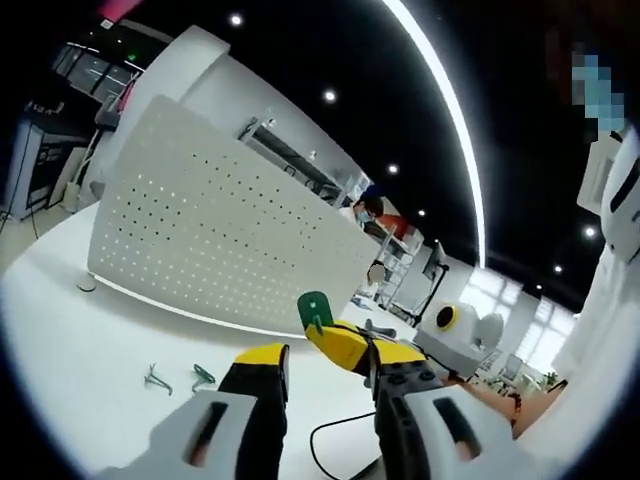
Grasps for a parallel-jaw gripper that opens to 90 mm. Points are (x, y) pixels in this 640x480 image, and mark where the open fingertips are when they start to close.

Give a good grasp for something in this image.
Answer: [[189, 365], [218, 386]]

